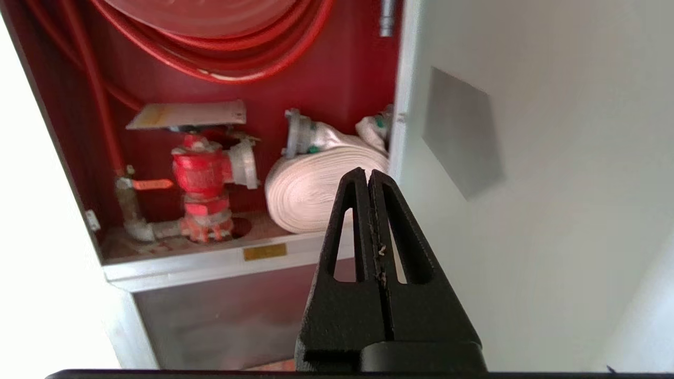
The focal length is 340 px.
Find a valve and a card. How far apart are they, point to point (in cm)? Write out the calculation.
Valve: at (202, 174), depth ≈ 66.8 cm
Card: at (187, 115), depth ≈ 64.5 cm
Offset in the image plane ≈ 11.3 cm
Depth offset = 66.8 − 64.5 = 2.3 cm
Straight-line distance = √(offset in the image plane² + depth offset²) = √(11.3² + 2.3²) = 11.5 cm
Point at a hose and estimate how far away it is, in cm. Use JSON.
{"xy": [315, 187], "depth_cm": 71.7}
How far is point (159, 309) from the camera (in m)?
0.73
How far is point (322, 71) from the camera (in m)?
0.73
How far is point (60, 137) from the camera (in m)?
0.56
